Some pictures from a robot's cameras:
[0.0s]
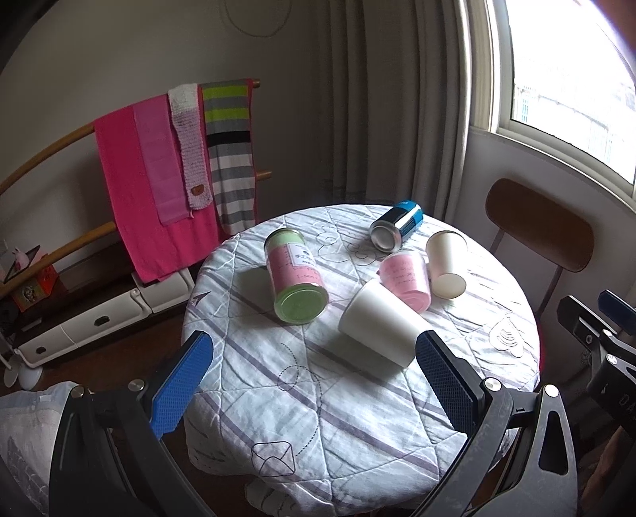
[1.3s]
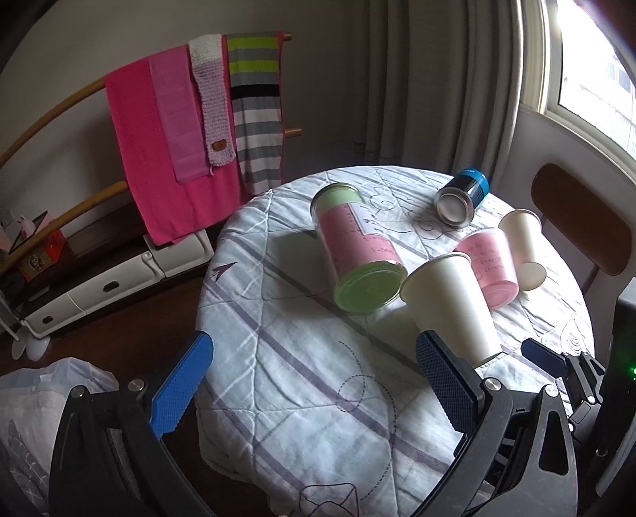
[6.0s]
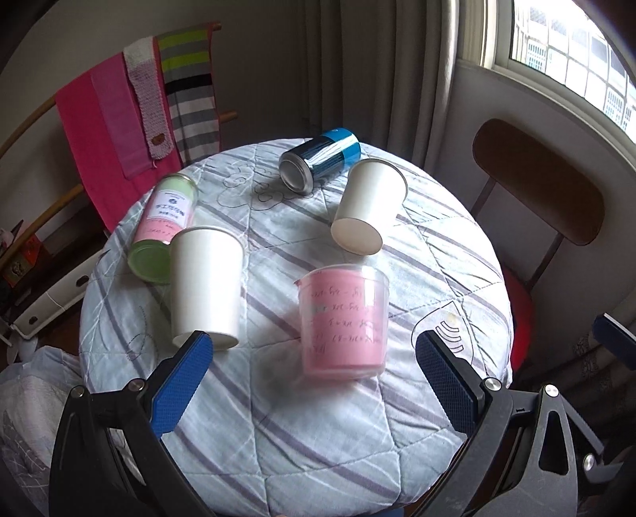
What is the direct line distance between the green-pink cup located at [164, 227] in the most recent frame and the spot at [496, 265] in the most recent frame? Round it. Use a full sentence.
The vector from the green-pink cup located at [164, 227] in the most recent frame to the spot at [496, 265] in the most recent frame has a length of 37 centimeters.
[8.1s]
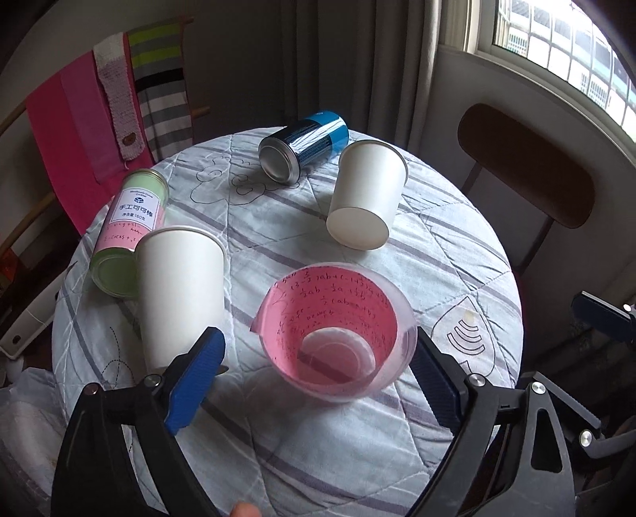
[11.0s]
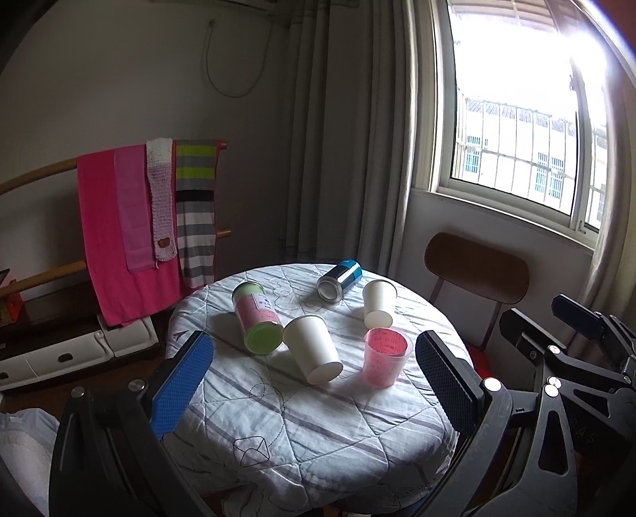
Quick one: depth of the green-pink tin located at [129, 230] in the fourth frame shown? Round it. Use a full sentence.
Along the camera's viewing axis, the green-pink tin located at [129, 230] in the fourth frame shown is 16 centimeters out.
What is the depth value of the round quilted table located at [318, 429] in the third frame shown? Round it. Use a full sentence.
The range from the camera to the round quilted table located at [318, 429] in the third frame shown is 14 centimeters.
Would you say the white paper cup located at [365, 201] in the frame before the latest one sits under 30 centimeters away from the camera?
Yes
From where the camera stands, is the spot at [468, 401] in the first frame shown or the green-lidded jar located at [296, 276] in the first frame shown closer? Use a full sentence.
In the comparison between the spot at [468, 401] in the first frame shown and the green-lidded jar located at [296, 276] in the first frame shown, the closer to the camera is the spot at [468, 401] in the first frame shown.
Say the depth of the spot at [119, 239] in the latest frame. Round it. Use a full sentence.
The spot at [119, 239] in the latest frame sits 83 centimeters from the camera.
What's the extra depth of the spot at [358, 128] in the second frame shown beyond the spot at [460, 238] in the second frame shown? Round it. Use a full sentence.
The depth of the spot at [358, 128] in the second frame shown minus the depth of the spot at [460, 238] in the second frame shown comes out to 99 centimeters.
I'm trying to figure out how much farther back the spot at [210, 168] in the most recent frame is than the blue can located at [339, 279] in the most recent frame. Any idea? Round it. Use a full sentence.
The spot at [210, 168] in the most recent frame is farther from the camera than the blue can located at [339, 279] in the most recent frame by 55 centimeters.
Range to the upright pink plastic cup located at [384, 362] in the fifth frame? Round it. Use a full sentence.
The distance between the lens and the upright pink plastic cup located at [384, 362] in the fifth frame is 29 centimeters.
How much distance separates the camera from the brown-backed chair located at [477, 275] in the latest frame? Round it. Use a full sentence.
Measured from the camera, the brown-backed chair located at [477, 275] in the latest frame is 76 centimeters away.
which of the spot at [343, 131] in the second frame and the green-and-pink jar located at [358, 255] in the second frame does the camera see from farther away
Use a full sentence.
Depth comparison of the spot at [343, 131] in the second frame and the green-and-pink jar located at [358, 255] in the second frame: the farther is the spot at [343, 131] in the second frame.
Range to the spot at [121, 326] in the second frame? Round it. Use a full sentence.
The spot at [121, 326] in the second frame lies at roughly 97 centimeters from the camera.
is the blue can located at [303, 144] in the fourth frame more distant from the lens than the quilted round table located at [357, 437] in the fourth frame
Yes
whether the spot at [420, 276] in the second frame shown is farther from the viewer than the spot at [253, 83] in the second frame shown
No
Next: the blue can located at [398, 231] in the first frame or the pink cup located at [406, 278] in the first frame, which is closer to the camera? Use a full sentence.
The blue can located at [398, 231] in the first frame and the pink cup located at [406, 278] in the first frame differ in depth, and the closer of them is the pink cup.
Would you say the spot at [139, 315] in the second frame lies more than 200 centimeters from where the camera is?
No
